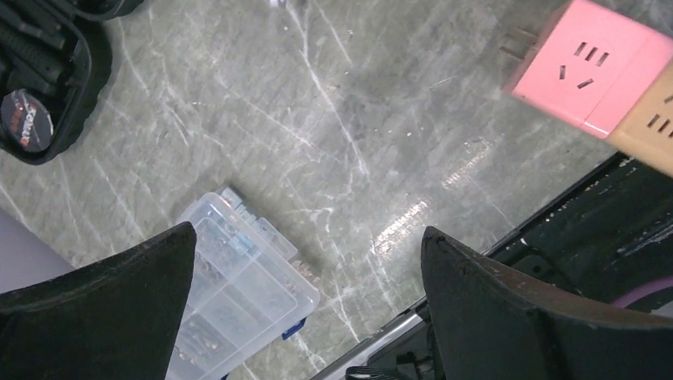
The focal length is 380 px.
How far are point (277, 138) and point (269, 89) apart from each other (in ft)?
0.133

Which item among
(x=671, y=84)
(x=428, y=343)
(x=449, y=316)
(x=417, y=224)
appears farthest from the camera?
(x=428, y=343)

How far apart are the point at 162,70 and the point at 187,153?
7.4 centimetres

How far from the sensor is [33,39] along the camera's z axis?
0.302 metres

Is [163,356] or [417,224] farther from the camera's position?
[417,224]

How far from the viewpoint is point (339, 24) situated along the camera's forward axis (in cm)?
28.1

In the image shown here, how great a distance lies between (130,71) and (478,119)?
292 millimetres

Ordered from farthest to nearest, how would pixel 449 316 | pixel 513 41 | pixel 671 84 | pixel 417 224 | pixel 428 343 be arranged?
pixel 428 343 > pixel 417 224 > pixel 513 41 > pixel 671 84 > pixel 449 316

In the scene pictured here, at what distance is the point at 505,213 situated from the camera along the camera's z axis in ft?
1.020

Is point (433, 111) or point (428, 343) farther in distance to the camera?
point (428, 343)

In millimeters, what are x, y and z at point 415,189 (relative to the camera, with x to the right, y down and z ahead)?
(66, 0, 315)

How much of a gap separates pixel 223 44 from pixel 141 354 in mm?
258

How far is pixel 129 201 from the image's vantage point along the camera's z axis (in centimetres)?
36.4

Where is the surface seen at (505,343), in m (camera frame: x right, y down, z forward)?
(0.035, 0.032, 0.080)

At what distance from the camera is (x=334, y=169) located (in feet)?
1.050

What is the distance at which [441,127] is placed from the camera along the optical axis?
0.969 feet

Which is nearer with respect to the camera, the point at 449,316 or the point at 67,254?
the point at 449,316

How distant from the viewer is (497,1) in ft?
0.854

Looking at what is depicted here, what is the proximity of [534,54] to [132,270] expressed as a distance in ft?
0.779

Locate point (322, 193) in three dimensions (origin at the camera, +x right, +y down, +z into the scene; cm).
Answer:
(-1.2, 0.3, 32.9)

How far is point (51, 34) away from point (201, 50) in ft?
0.407

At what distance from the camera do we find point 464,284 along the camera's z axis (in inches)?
4.05

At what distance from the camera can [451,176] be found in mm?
307
